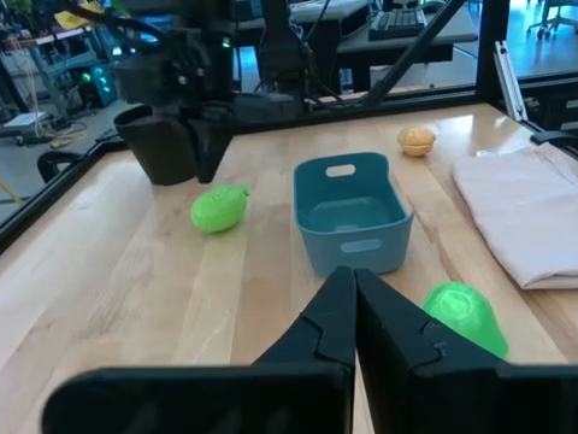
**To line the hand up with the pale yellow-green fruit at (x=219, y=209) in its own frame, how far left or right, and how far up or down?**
12.3 cm to the left and 7.9 cm down

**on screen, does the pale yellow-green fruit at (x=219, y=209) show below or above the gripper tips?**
above

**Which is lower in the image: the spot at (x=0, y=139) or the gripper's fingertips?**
the gripper's fingertips

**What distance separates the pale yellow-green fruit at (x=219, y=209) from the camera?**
43.1 cm

